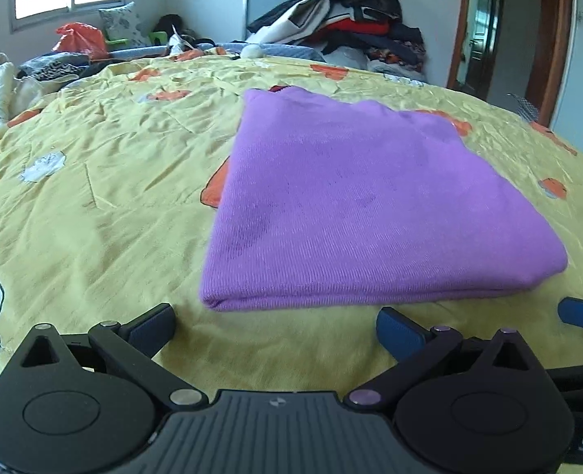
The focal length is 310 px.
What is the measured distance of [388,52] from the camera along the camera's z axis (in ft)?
5.495

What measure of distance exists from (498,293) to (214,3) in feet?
9.930

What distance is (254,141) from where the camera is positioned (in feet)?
0.752

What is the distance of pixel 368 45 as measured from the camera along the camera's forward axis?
5.564ft

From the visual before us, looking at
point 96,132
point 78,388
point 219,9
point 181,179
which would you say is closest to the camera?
point 78,388

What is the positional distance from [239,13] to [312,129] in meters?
2.709

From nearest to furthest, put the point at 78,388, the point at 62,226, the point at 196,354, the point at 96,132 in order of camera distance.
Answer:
the point at 78,388
the point at 196,354
the point at 62,226
the point at 96,132

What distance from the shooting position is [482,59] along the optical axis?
9.482 ft

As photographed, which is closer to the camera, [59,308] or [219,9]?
[59,308]

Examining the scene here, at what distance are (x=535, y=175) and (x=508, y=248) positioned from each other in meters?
0.257

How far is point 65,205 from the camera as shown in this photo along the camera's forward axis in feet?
0.668

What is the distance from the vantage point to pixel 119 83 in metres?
0.477

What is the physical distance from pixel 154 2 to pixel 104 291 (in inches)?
122.78

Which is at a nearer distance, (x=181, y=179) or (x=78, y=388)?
(x=78, y=388)

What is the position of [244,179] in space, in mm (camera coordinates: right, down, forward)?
(-32, -39, 204)

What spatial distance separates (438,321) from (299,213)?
0.347 feet

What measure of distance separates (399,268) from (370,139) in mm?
140

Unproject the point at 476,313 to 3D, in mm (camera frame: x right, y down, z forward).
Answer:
(109, 45, 153)

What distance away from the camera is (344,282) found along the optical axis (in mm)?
152

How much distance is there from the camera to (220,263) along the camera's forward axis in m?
0.158

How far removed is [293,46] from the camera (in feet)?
3.100

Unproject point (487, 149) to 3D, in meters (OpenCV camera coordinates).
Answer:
(0.281, -0.124, 0.361)

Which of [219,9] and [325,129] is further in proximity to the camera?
[219,9]
